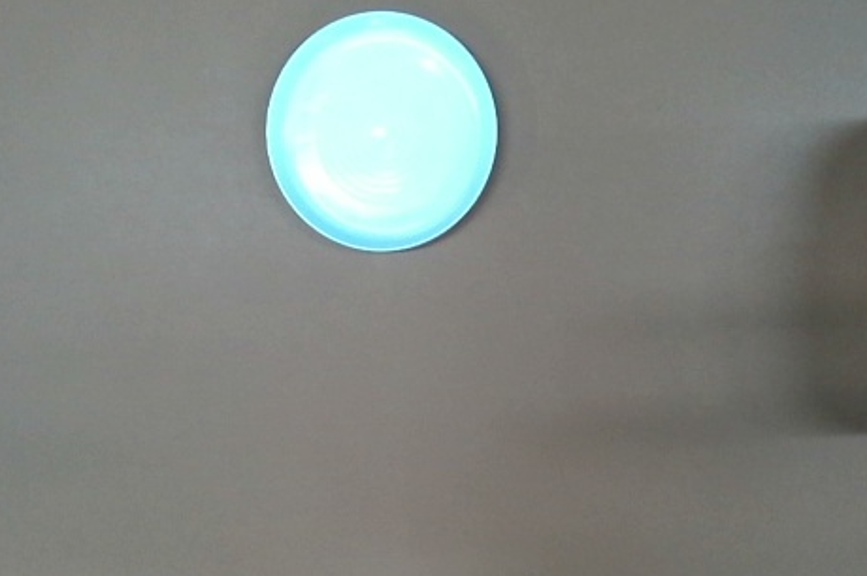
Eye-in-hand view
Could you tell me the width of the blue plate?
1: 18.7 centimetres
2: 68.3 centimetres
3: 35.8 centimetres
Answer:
1
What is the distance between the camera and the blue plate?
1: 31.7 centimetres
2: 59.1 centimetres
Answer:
2
